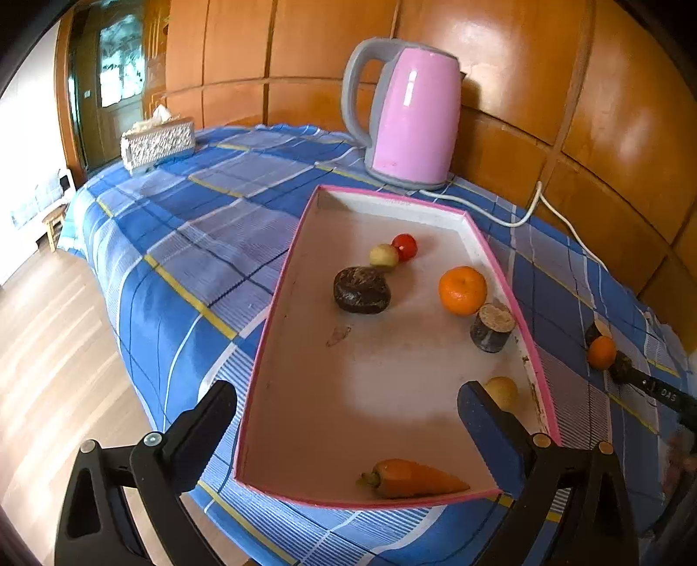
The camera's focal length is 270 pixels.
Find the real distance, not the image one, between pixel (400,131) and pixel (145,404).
50.0cm
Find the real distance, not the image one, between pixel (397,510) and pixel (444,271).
21.7cm
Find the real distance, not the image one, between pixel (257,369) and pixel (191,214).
26.3cm
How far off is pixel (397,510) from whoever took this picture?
12.4cm
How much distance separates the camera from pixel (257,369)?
13.6cm
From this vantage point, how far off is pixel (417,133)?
33.0cm
